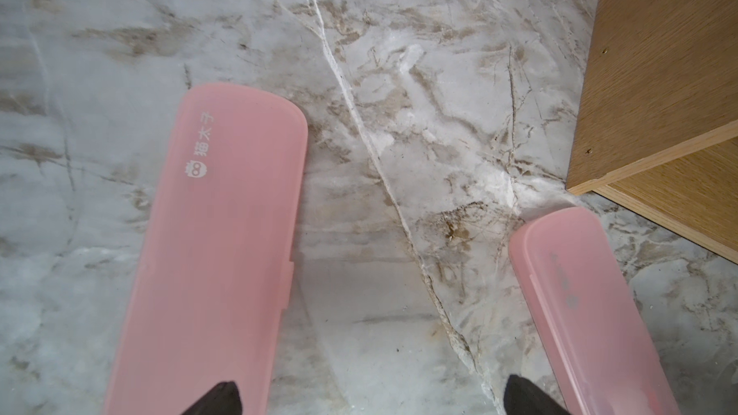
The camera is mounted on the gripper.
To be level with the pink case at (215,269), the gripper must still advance 8 centimeters.
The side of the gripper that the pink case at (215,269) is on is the left.
